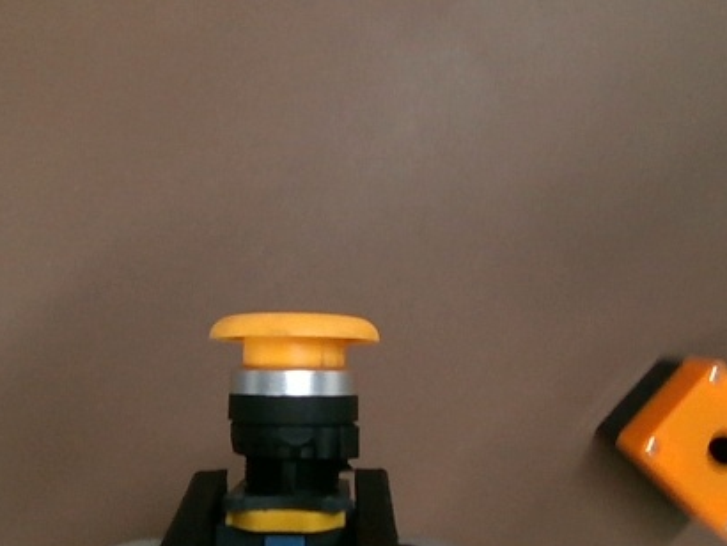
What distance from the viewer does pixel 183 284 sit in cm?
44.9

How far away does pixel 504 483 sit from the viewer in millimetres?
462

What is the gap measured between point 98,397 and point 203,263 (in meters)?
0.111

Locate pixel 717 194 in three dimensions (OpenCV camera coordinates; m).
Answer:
(0.246, -0.055, 0.484)

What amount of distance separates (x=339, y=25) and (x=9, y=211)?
0.833 ft

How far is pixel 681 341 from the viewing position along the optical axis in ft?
1.565

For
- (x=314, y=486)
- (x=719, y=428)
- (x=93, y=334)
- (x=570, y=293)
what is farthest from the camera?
(x=570, y=293)

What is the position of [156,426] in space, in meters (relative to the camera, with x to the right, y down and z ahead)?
(-0.135, 0.100, 0.443)

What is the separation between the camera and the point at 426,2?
1.549ft

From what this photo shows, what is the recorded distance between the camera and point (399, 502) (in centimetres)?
45.6

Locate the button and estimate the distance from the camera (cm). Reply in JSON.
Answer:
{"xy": [293, 360], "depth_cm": 14.5}

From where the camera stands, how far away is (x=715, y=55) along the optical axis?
19.23 inches

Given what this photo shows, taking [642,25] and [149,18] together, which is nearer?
[149,18]

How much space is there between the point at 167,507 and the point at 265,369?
34.2cm

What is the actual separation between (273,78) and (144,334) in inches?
7.54

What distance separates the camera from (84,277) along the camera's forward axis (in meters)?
0.443

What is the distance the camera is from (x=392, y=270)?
1.516 feet
